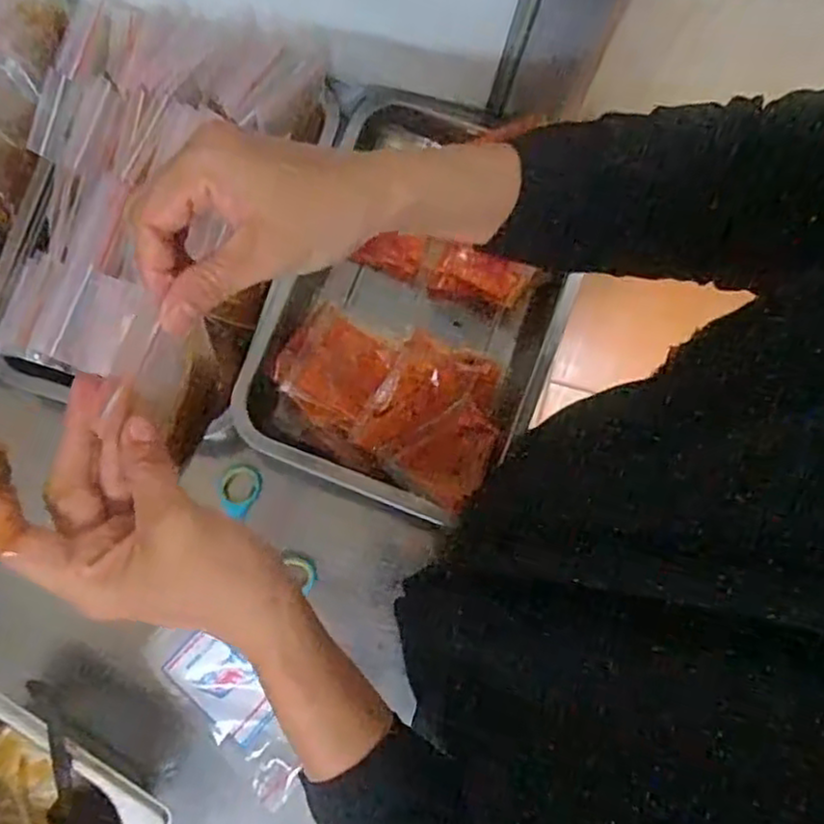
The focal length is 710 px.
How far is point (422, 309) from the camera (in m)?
0.530
